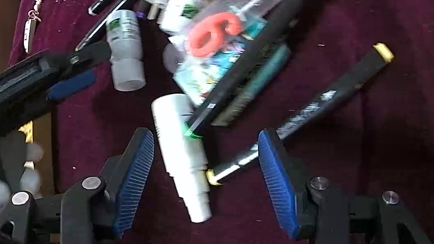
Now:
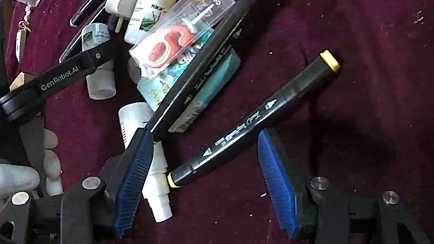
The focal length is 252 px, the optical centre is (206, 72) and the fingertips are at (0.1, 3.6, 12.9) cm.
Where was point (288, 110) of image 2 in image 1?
[342, 103]
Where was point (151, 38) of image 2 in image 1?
[194, 26]
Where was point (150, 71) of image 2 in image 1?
[191, 61]
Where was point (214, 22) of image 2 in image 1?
[265, 11]
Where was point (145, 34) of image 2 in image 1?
[187, 21]
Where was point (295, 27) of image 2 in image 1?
[345, 21]
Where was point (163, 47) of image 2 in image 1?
[208, 34]
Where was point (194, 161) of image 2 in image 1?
[241, 156]
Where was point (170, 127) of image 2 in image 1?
[213, 120]
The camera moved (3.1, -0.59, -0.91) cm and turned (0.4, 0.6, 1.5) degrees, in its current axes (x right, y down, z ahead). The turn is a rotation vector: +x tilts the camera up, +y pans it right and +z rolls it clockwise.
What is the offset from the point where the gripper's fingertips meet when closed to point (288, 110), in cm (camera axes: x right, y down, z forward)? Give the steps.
Same point in image 1: (342, 103)
Lens distortion: too large to triangulate
Depth ≈ 13.6 cm
Right of the camera ≈ 4.6 cm
Down from the camera ≈ 2.2 cm
From the fingertips = (right, down, depth) − fingertips = (4.6, 2.2, 13.6) − (0.1, 3.6, 12.9) = (4.5, -1.4, 0.7) cm
If I closed now, would that point be between the fingertips? maybe
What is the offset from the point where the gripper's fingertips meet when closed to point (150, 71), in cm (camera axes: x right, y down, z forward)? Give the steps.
Same point in image 1: (191, 61)
Lens distortion: small
With the camera's turn undone = (191, 61) rotated by (-0.4, -0.6, -1.5) degrees = (188, 63)
Disparity in x = 188 − 150 = 38 px
Pixels from centre = 188 − 206 = -18 px
Depth = (focal length × move right − pixels from centre × move ahead) ÷ disparity = (252 × 3.1 − (-18) × (-0.91)) ÷ 38 = (781.2 − 16.38) ÷ 38 = 764.82 ÷ 38 = 20.1 cm
Right of the camera = (x − centre x) × depth ÷ focal length = (150 − 206) × 20.1 ÷ 252 = -4.5 cm
Down from the camera = (y − centre y) × depth ÷ focal length = (71 − 72) × 20.1 ÷ 252 = -0.1 cm
From the fingertips = (right, down, depth) − fingertips = (-4.5, -0.1, 20.1) − (0.1, 3.6, 12.9) = (-4.6, -3.7, 7.2) cm
If I closed now, would that point be between the fingertips? no
